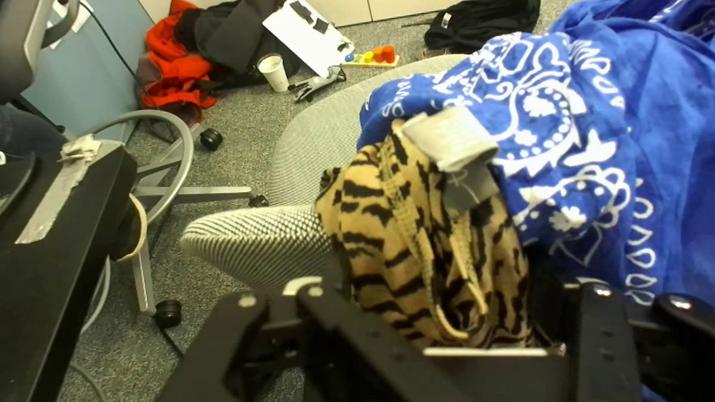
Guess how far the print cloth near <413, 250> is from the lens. about 135 mm
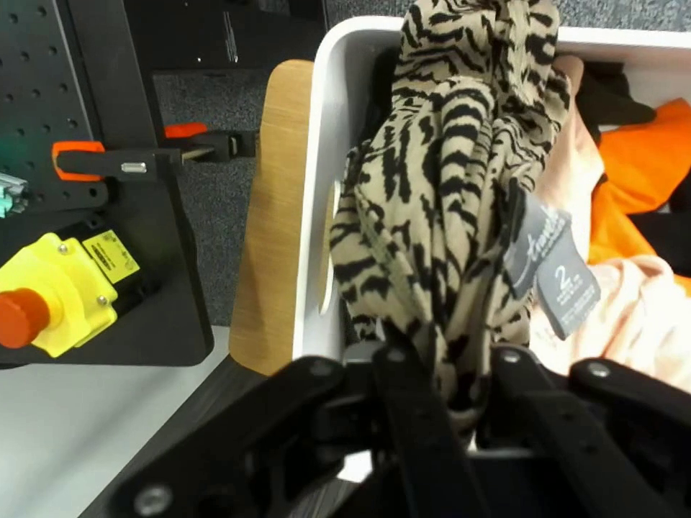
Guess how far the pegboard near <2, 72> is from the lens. about 384 mm
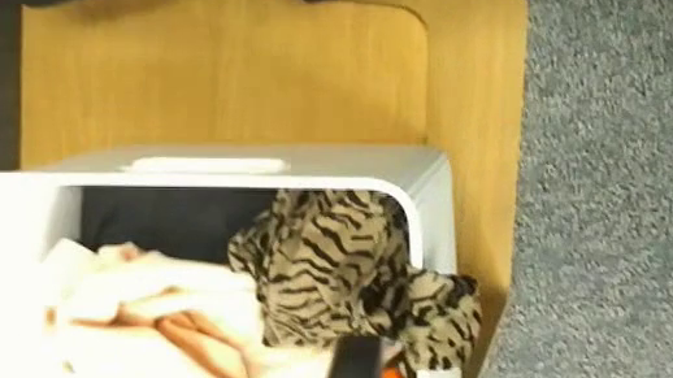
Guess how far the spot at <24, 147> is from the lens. about 778 mm
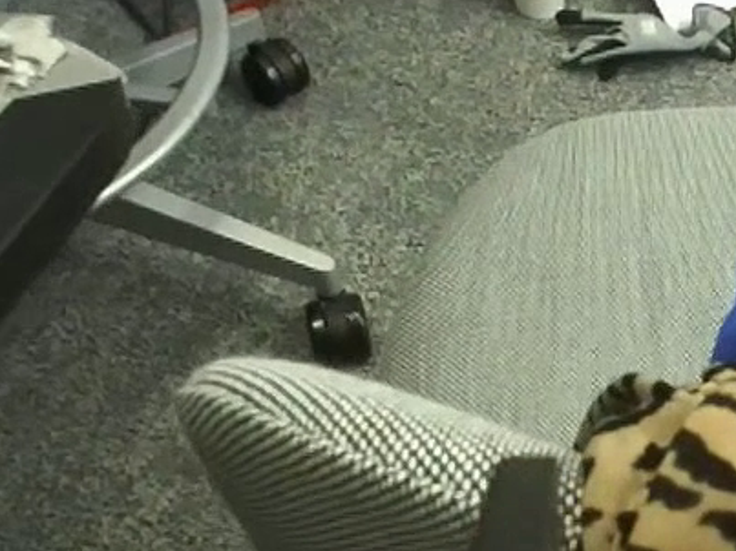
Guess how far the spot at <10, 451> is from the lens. about 1297 mm
